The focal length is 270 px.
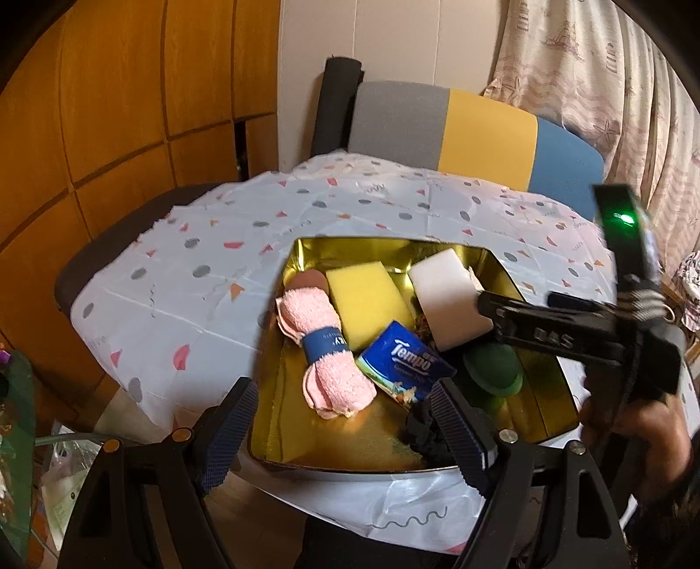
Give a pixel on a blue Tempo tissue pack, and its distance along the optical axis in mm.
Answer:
(403, 363), 216 mm

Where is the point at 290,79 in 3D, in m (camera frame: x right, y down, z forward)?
(-0.288, -1.218, 1.040)

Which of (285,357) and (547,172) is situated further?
(547,172)

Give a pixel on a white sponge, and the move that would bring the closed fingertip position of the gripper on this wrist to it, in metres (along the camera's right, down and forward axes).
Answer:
[446,298], offset (0.099, -0.042, 0.117)

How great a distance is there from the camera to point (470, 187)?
0.813m

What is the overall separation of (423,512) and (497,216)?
2.273ft

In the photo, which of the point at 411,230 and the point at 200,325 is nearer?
the point at 200,325

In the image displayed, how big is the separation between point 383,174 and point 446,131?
17.88 inches

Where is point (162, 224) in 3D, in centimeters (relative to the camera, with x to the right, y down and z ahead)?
(-40.2, -18.0, 48.0)

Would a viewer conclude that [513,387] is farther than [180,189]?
No

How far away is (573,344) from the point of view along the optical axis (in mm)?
107

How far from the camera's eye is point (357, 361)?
22.7 centimetres

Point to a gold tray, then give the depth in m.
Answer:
(280, 437), 0.205 m

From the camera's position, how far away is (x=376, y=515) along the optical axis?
16.8 centimetres

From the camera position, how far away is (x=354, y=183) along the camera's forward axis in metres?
0.619

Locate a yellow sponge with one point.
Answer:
[367, 301]

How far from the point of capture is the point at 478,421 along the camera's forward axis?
3.01 inches

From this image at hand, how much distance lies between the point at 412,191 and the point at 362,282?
0.443 meters

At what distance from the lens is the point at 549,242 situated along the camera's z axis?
0.532 m

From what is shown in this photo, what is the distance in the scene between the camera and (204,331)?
0.927ft

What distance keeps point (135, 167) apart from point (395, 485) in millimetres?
977

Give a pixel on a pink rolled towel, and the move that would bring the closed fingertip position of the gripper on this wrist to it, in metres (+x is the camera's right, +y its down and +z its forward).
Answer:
[323,350], offset (-0.016, 0.002, 0.091)
